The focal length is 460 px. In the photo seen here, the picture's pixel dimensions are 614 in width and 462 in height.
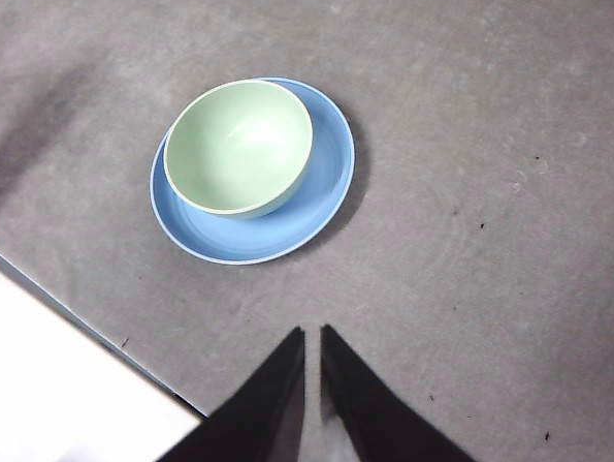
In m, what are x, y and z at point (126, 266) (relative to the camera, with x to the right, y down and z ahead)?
(-0.176, 0.034, 0.457)

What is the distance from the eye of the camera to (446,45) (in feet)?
1.58

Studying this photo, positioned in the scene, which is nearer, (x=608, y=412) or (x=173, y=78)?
(x=608, y=412)

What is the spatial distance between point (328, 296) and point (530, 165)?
213 millimetres

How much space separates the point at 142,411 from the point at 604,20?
1.854 feet

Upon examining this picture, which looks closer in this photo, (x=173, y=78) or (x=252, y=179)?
(x=252, y=179)

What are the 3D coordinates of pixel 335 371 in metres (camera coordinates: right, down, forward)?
(0.006, 0.029, 0.095)

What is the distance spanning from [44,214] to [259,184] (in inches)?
9.43

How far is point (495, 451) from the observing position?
1.102 ft

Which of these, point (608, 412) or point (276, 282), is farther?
point (276, 282)

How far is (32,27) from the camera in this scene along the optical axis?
62.8 centimetres

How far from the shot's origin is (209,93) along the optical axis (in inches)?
17.34

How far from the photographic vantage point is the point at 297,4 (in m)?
0.55

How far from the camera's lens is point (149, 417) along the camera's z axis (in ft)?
1.29

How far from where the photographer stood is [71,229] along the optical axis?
48.6cm

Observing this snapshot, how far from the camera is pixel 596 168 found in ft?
1.31

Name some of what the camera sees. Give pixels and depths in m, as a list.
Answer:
- blue plate [318, 206]: 0.434 m

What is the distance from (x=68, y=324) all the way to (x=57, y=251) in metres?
0.08
